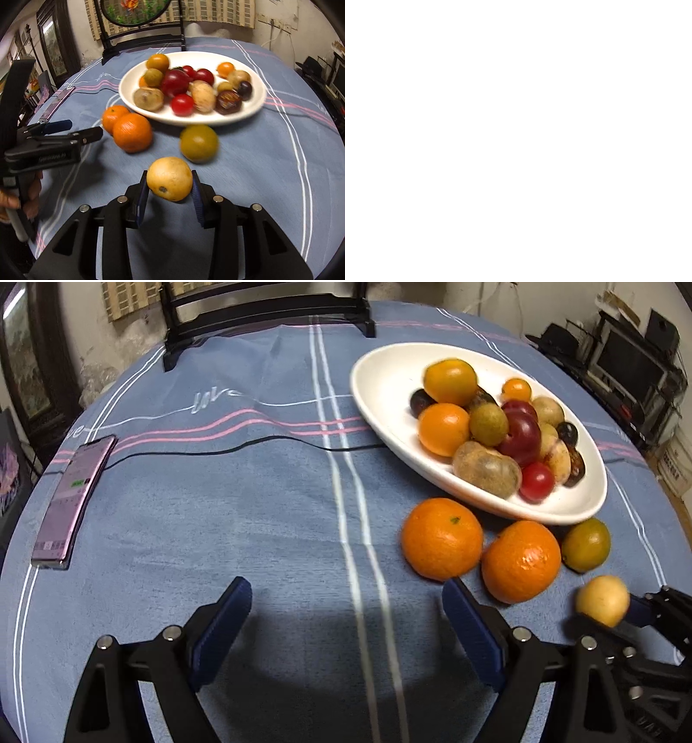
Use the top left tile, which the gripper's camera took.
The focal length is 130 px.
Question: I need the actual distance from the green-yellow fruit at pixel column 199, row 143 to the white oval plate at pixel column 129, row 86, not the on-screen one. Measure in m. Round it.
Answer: 0.17

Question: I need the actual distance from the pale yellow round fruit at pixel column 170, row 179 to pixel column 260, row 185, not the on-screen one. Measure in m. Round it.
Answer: 0.10

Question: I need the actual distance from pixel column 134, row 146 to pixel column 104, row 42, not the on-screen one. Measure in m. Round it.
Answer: 0.57

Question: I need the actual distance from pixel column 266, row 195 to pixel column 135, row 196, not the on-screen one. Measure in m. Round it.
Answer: 0.12

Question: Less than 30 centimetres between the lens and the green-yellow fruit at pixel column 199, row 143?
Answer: yes

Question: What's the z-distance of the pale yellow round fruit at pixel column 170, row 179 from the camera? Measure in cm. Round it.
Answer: 10

